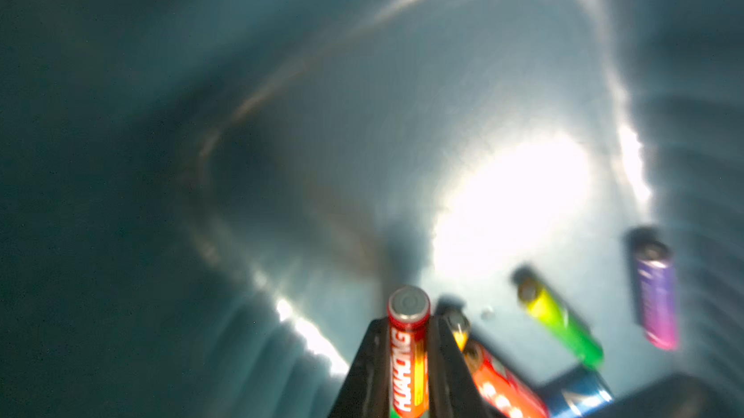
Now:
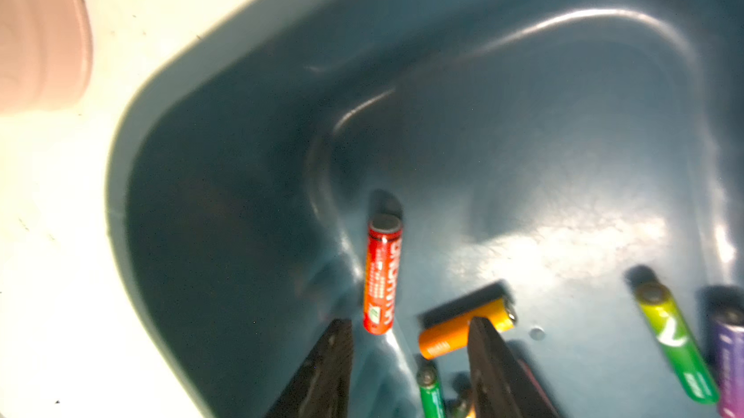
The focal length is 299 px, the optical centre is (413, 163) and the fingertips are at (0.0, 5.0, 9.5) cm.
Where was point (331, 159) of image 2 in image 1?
[214, 191]
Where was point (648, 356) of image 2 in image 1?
[586, 306]
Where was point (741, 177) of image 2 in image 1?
[650, 119]
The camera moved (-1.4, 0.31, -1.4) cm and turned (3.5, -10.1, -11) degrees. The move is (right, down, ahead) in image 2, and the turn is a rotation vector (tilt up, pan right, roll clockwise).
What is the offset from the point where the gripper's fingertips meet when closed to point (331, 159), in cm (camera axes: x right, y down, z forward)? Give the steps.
Match in image 1: (214, 191)
Lens distortion: small
Without the rotation = (214, 191) rotated by (-3.5, 10.1, 11) degrees = (279, 176)
Parallax in x = 279 - 331 = -52 px
Pixels from centre = 279 - 413 = -134 px
Depth = (focal length · move right - pixels from centre · move ahead) / parallax = (299 · (-1.4) - (-134) · (-1.4)) / (-52) = (-418.6 - 187.6) / (-52) = -606.2 / (-52) = 11.7 cm
Right of the camera = (x - centre x) · depth / focal length = (331 - 413) · 11.7 / 299 = -3.2 cm
Down from the camera = (y - centre y) · depth / focal length = (159 - 163) · 11.7 / 299 = -0.2 cm
Offset = (right, down, depth) - fingertips = (-3.2, -0.2, 11.7) - (0.0, 5.0, 9.5) = (-3.2, -5.2, 2.2) cm
Between the fingers? no
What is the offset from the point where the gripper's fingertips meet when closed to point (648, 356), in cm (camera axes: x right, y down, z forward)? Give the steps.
Match in image 1: (586, 306)
Lens distortion: small
Without the rotation = (586, 306) rotated by (-3.5, 10.1, 11) degrees = (634, 390)
Parallax in y = 390 - 356 = 34 px
Pixels from centre = 390 - 163 = 227 px
Depth = (focal length · move down - pixels from centre · move ahead) / parallax = (299 · 0.31 - 227 · (-1.4)) / 34 = (92.69 - (-317.8)) / 34 = 410.49 / 34 = 12.1 cm
Right of the camera ≈ 9.6 cm
Down from the camera ≈ 7.4 cm
Offset = (right, down, depth) - fingertips = (9.6, 7.4, 12.1) - (0.0, 5.0, 9.5) = (9.6, 2.4, 2.6) cm
Between the fingers? no
